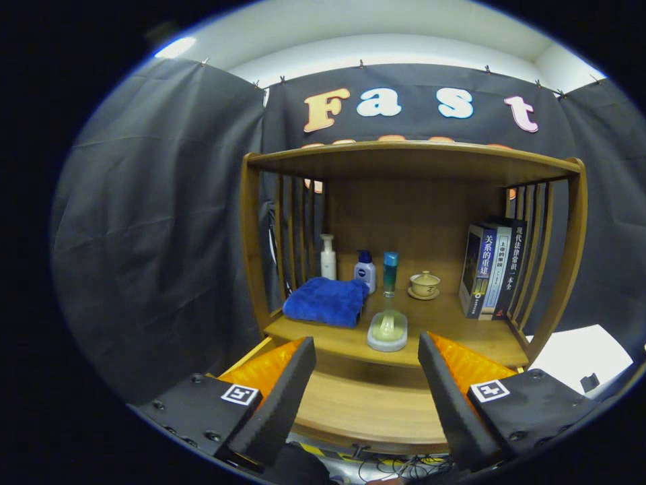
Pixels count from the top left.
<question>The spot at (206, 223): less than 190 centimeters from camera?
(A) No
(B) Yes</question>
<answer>B</answer>
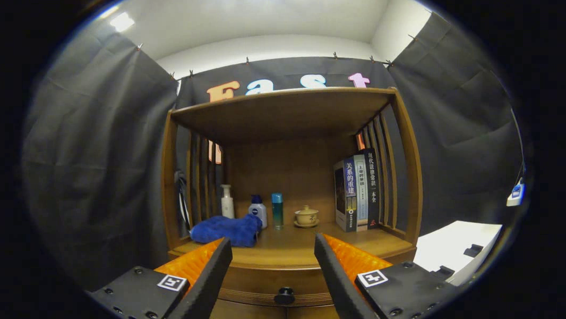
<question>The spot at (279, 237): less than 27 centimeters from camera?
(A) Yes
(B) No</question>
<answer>B</answer>
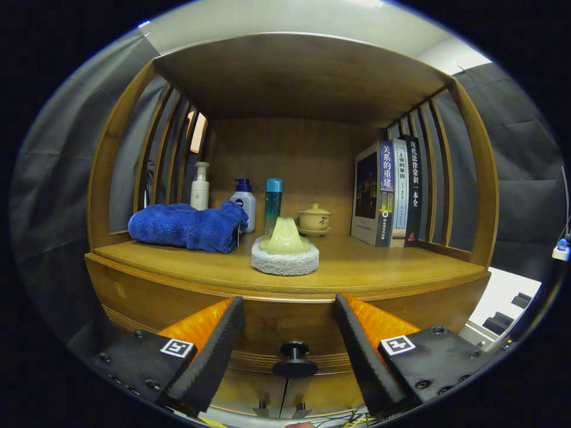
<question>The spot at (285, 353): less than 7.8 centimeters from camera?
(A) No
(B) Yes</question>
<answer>A</answer>
